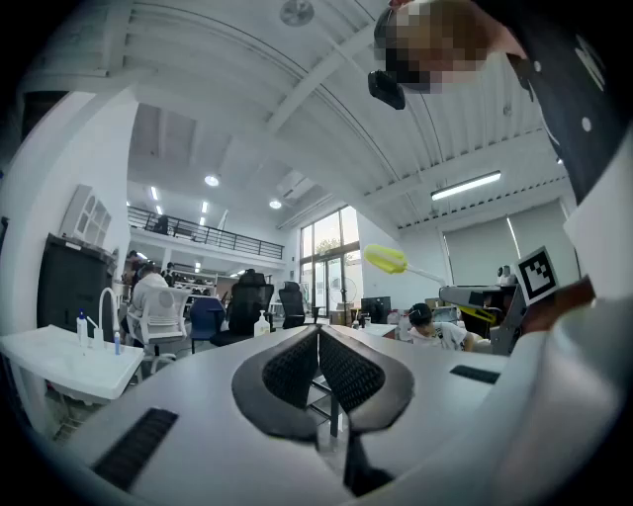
How far does pixel (388, 236) lie from the point of view of this shot, in metres?
4.01 m

What's the camera-distance offset of pixel (423, 159) beyond pixel (184, 295), in metres?
0.38 m

Based on this photo, what's the distance between pixel (319, 135) and pixel (423, 159), in metres?
1.42 m

So how far is pixel (345, 234) from pixel (388, 236), in metres?
1.67 m

Measure the straight-line distance from pixel (293, 158) to pixel (184, 295). (Unit: metres)
1.86 m

From the camera's point of view, is pixel (319, 207) or pixel (293, 158) farther away?
Pixel (319, 207)

